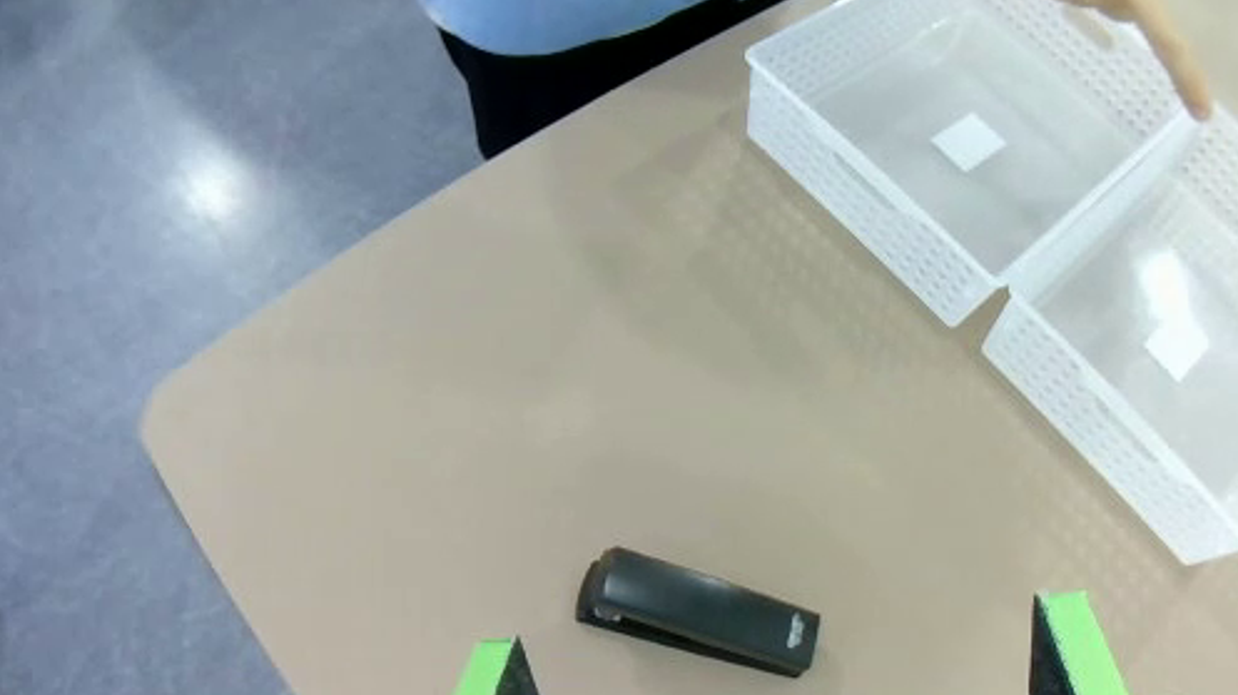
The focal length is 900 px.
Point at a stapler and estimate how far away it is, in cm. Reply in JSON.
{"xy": [698, 616], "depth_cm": 41.2}
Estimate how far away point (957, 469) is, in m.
0.518
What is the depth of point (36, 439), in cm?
130.0
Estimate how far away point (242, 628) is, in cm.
123.5
